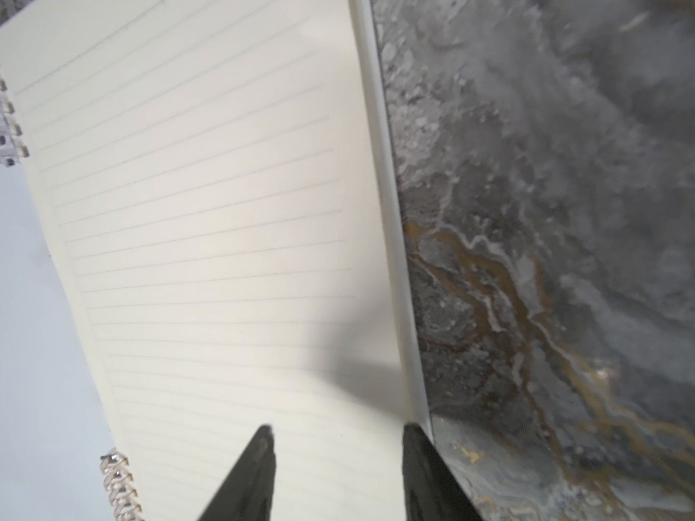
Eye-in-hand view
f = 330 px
How far is the cream lined page located at x=201, y=200 in front of your fingers, counting only the direction they point? Answer: About 6 centimetres.
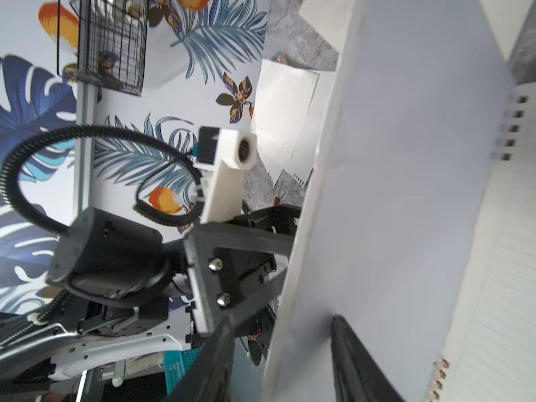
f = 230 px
How far is the open notebook located at x=532, y=282 in front of your fingers, counting only the direction they point? Answer: About 5 centimetres.
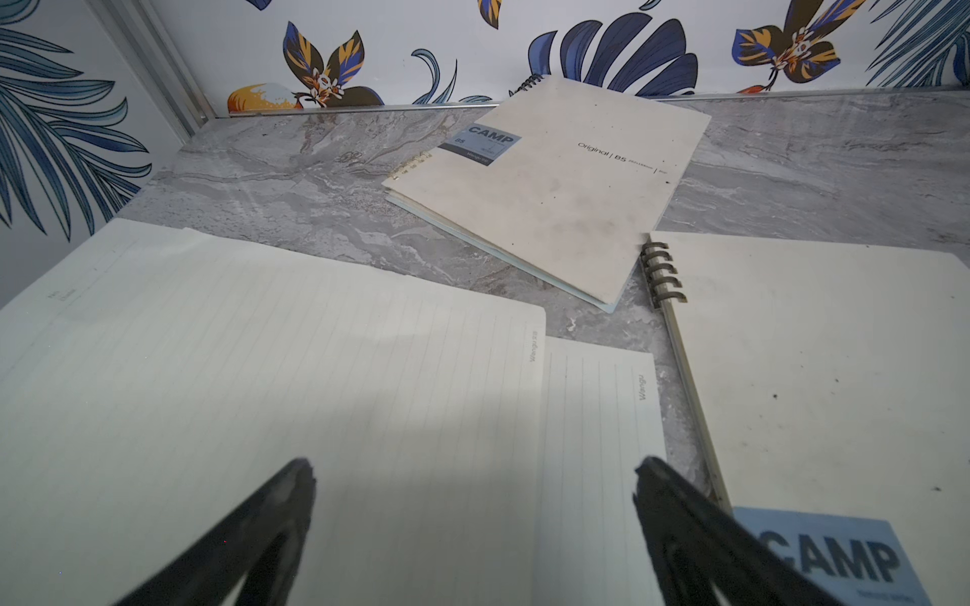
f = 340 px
How far is the smaller page located at x=598, y=420 in front of your fingers, counting only the direction they point? Answer: About 5 centimetres.
